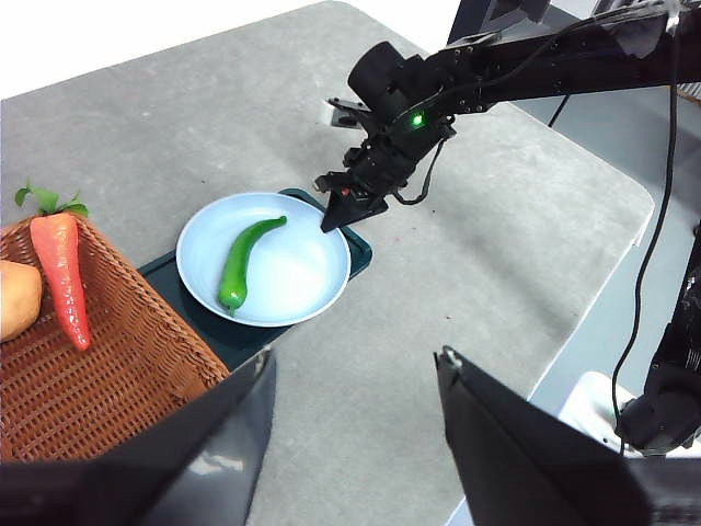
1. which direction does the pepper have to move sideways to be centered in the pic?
right
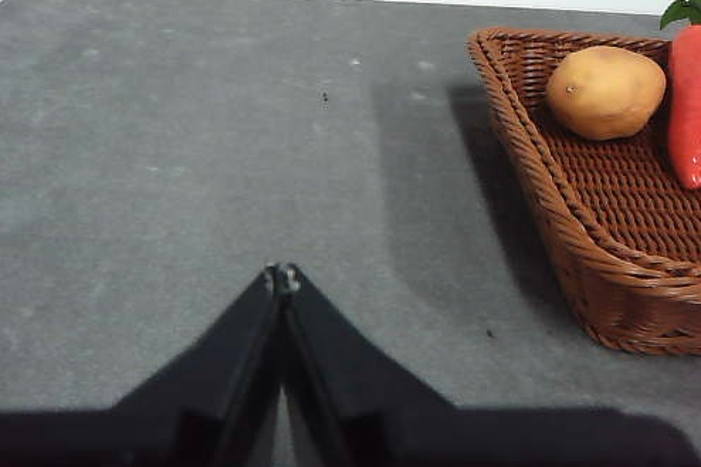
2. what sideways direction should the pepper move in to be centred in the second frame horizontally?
left
